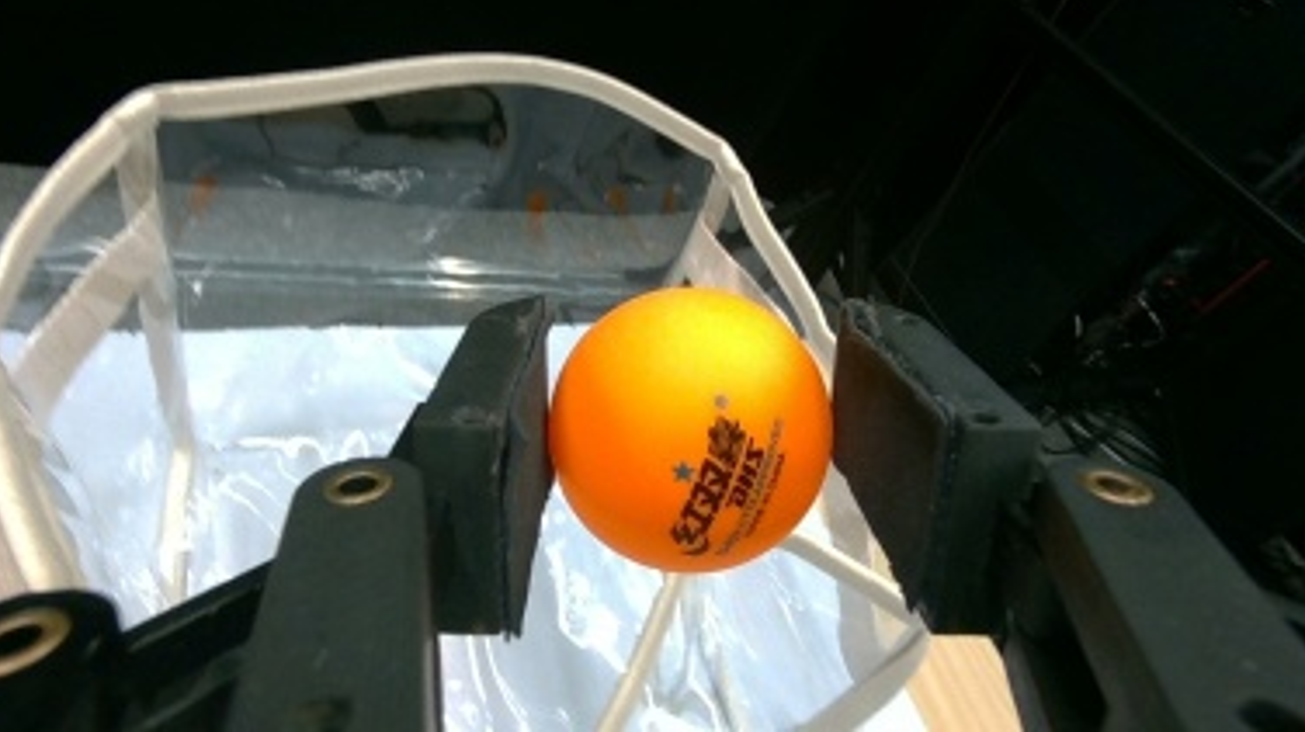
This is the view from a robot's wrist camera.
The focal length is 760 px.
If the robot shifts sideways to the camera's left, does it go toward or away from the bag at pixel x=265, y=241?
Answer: toward
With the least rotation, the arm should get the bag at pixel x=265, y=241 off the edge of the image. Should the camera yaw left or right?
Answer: right
